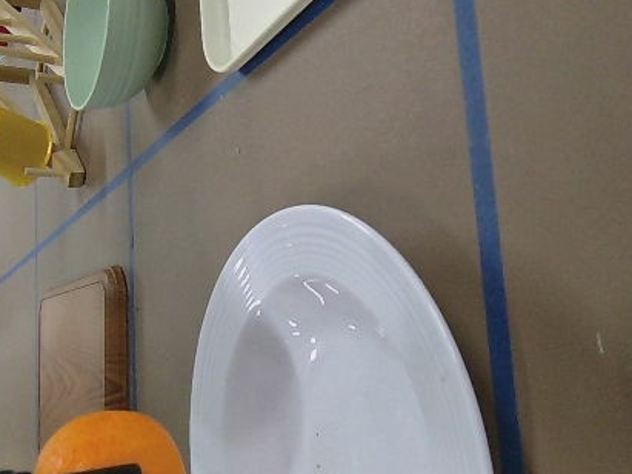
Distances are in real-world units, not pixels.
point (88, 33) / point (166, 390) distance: 12.0 inches.
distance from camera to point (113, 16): 19.0 inches.
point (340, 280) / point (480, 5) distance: 4.6 inches.
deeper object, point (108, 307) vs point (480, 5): Point (108, 307).
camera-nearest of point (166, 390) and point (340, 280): Point (340, 280).
